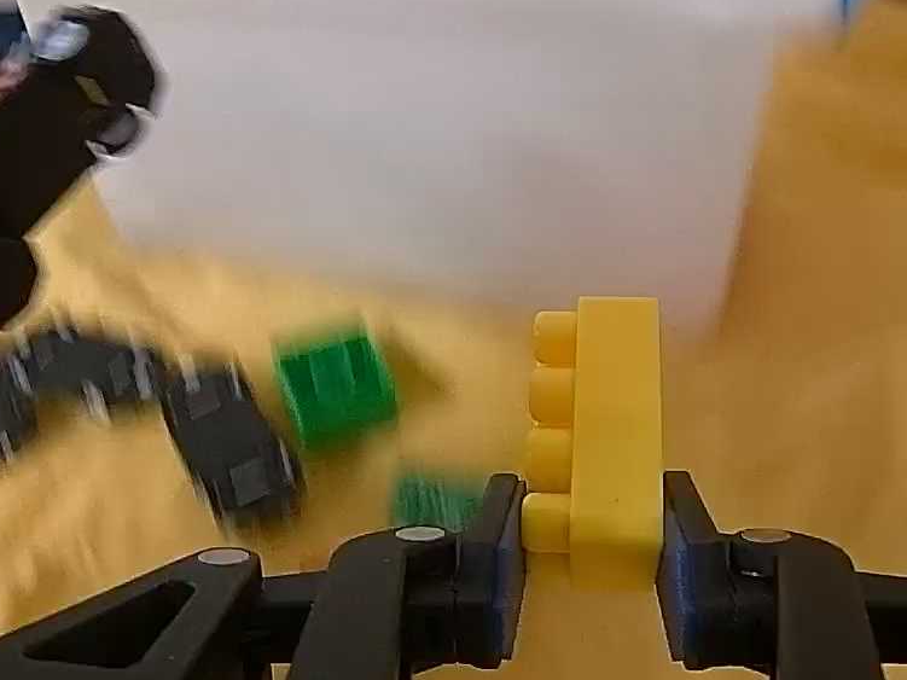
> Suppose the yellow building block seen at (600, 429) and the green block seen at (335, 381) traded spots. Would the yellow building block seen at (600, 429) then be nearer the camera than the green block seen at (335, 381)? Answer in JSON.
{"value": "no"}
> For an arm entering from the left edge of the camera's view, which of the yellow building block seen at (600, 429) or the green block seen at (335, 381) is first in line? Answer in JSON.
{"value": "the green block"}
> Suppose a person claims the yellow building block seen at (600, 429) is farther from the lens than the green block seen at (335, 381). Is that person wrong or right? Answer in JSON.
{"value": "wrong"}
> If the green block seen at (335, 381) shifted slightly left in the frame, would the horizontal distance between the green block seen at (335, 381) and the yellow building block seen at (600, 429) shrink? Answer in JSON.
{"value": "no"}
